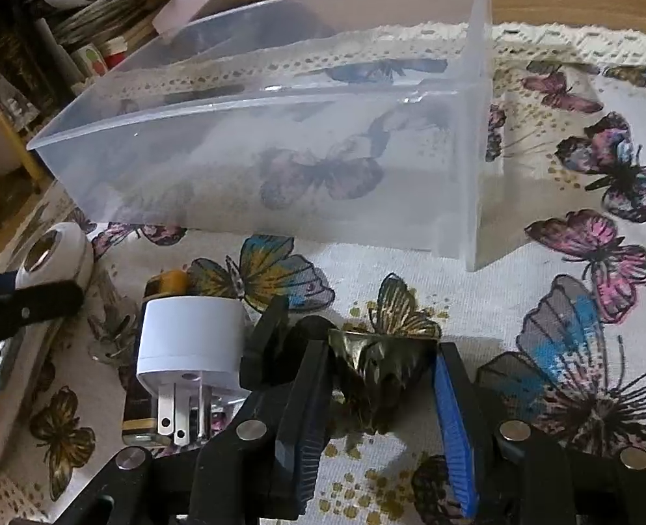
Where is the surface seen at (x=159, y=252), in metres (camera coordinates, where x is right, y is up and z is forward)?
(-0.088, 0.005, 0.204)

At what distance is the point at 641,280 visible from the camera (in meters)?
0.117

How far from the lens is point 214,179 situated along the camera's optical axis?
0.165 m

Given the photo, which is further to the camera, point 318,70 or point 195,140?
point 318,70

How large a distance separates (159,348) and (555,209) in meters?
0.163

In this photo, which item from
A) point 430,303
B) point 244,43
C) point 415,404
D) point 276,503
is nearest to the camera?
point 276,503

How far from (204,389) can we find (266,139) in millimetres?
86

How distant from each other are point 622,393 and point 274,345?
0.379 ft

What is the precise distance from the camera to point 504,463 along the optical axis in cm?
6.8

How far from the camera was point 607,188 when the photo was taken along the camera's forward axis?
148 millimetres

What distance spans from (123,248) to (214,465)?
0.181m

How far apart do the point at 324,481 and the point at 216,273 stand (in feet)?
0.345

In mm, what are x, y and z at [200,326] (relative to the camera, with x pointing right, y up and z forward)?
(-40, -20, 126)

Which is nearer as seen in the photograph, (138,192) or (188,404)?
(188,404)

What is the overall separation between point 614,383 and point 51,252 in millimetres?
262

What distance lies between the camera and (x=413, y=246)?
6.08 inches

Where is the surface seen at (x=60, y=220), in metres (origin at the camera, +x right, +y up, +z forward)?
(-0.213, 0.032, 0.273)

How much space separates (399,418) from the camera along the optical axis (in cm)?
11.9

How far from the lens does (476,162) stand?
0.111m

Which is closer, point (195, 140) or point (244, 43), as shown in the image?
point (195, 140)

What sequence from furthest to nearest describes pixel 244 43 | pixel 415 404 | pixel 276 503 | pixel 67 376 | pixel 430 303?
pixel 244 43 > pixel 67 376 > pixel 430 303 > pixel 415 404 > pixel 276 503

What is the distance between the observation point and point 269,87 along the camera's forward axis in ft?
1.002

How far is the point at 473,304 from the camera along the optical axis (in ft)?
0.447
